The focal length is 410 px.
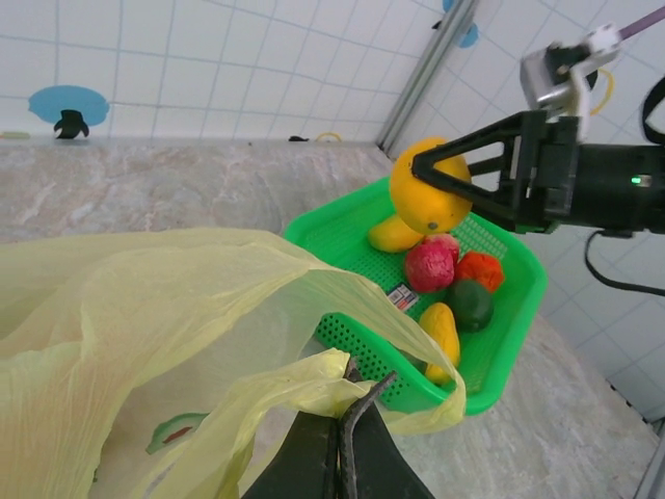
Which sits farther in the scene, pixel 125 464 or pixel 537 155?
pixel 125 464

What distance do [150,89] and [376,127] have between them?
1.650 feet

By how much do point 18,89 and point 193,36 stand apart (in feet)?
0.731

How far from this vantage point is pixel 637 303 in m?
0.649

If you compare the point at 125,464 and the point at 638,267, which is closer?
the point at 125,464

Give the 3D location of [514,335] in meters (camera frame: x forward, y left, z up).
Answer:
(0.456, -0.207, -0.094)

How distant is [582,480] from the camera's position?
0.470 meters

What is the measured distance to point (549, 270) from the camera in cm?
74.3

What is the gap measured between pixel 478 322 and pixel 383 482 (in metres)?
0.497

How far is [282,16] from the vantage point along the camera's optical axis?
1.973 feet

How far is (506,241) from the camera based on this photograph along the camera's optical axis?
622 millimetres

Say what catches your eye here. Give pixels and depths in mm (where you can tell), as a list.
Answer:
- green plastic basket [516, 272]: 607 mm
- round yellow-orange plastic fruit [427, 189]: 291 mm
- translucent yellow-green bag [135, 312]

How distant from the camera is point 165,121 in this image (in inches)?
24.39

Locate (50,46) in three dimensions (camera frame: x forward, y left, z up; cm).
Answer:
(46.8, 32.7, 23.8)

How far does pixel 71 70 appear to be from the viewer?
1.631ft

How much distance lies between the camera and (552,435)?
503 millimetres

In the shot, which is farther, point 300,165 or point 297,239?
point 300,165

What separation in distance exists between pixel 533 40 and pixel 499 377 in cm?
60.9
